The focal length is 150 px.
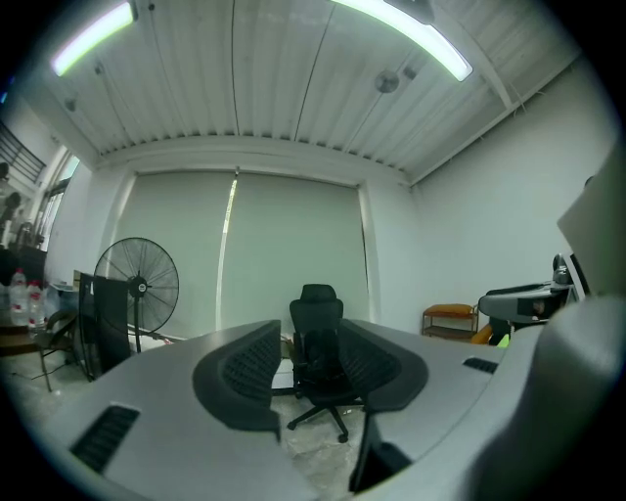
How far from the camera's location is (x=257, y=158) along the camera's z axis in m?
1.765

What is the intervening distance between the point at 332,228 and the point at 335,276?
64.3cm

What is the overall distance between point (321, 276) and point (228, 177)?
6.051 feet

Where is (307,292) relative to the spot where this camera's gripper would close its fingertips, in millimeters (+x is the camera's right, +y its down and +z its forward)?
(-60, 372, 1296)

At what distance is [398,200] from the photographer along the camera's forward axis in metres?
2.217

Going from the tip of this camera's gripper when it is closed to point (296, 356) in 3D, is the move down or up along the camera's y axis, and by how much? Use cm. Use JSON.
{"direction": "down", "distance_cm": 70.5}

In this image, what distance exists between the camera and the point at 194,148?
1.443 metres

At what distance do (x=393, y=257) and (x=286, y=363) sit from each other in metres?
1.845

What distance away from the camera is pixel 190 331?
4.165 ft

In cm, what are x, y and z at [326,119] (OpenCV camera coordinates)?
(16.4, -159.7, 149.3)

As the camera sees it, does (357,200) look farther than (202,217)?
Yes

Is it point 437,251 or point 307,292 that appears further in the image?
point 437,251

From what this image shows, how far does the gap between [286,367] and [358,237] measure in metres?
1.845

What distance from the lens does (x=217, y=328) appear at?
4.485 feet

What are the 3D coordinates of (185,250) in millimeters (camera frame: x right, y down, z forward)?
(-1525, 30, 1452)

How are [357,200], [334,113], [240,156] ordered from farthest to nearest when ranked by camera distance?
[357,200], [240,156], [334,113]

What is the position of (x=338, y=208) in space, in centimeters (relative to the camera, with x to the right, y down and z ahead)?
(37.6, -57.5, 208.8)

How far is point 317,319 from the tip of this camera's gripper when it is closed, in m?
1.419

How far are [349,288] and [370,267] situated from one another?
407mm

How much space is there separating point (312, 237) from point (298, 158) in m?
1.114

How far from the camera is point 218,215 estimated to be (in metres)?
1.646

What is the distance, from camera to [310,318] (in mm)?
1355

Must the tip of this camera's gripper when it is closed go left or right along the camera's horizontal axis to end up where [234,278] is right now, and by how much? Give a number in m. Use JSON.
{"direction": "left", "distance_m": 0.896}

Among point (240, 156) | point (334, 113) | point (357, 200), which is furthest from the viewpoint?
point (357, 200)

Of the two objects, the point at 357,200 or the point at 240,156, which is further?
the point at 357,200

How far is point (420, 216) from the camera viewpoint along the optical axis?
7.495ft

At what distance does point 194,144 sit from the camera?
144.8 cm
